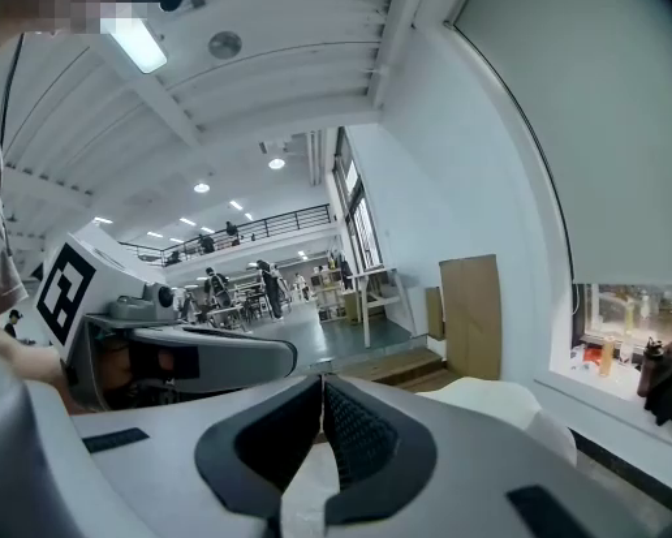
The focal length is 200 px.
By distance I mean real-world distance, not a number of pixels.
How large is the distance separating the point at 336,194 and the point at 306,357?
13.976ft

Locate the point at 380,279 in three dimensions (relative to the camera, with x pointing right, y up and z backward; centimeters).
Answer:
(66.5, -15.3, -286.1)

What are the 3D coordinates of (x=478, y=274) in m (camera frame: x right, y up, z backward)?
(0.979, -0.028, -1.190)

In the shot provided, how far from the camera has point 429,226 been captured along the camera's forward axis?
1700 millimetres

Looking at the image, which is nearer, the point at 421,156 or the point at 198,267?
the point at 421,156

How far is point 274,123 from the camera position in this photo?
1674 millimetres

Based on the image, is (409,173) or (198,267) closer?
(409,173)

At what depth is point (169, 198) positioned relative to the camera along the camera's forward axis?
4.529m

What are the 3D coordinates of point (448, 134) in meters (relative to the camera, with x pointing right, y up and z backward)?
(0.802, 0.950, -1.145)

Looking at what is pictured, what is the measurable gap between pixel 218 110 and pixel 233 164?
4.022 meters

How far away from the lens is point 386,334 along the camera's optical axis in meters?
2.203

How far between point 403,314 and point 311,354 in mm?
1175

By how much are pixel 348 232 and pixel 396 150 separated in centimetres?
309.5

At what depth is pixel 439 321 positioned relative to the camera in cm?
170.6

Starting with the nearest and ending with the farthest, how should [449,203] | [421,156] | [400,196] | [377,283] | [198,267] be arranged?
[449,203] → [421,156] → [400,196] → [377,283] → [198,267]

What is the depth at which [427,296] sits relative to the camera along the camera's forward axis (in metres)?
1.875

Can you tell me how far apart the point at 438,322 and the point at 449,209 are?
1030 mm

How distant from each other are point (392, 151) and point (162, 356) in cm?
242.4

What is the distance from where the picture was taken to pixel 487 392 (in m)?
0.671

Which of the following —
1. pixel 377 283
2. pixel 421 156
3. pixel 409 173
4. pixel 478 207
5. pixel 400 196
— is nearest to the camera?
pixel 478 207

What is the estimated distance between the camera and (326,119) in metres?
1.768

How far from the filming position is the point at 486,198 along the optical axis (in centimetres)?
101.4
